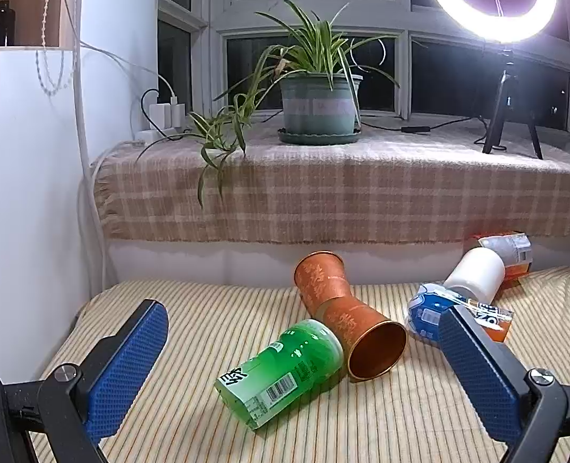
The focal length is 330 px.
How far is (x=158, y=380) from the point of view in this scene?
314 mm

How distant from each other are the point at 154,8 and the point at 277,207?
1.913 feet

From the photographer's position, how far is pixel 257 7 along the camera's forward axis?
949 mm

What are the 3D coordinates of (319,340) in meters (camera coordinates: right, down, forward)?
(0.032, 0.103, 0.295)

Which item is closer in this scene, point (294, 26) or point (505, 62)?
point (505, 62)

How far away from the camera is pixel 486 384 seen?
0.069m

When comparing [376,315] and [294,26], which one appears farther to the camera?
[294,26]

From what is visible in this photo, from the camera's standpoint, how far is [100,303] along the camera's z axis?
1.465ft

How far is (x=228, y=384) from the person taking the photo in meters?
0.255

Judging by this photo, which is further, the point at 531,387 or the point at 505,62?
the point at 505,62

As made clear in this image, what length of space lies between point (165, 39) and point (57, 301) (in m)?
0.797

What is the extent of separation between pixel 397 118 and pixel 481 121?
0.368 meters

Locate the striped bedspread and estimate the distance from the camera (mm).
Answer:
[351, 461], 225 mm

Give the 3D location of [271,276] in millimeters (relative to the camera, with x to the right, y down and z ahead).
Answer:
(-21, 72, 515)

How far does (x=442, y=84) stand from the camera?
1.035 metres

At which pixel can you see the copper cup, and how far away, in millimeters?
(351,323), 319 millimeters

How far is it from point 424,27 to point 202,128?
0.983 metres

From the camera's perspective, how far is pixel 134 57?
56.2 cm

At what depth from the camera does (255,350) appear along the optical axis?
36.5 centimetres

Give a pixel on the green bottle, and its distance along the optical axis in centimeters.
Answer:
(282,370), 26.9 centimeters
